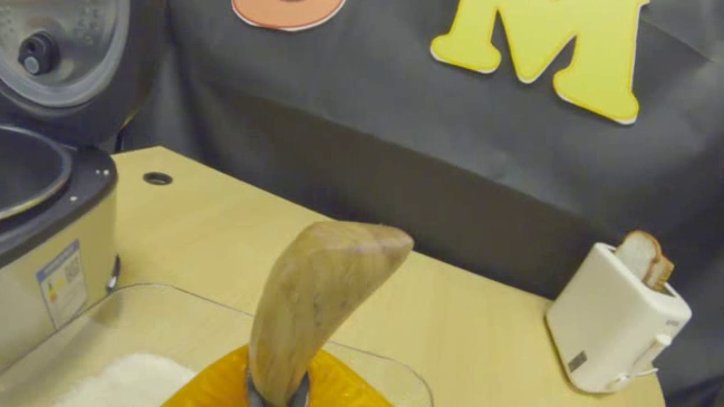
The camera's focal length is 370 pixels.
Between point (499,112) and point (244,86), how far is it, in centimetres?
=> 49.8 centimetres
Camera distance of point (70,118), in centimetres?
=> 19.0 centimetres
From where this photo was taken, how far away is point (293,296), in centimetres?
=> 9.3 centimetres
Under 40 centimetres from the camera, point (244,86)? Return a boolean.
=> false
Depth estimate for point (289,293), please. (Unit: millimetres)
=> 93 millimetres
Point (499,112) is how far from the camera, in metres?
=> 0.523 metres
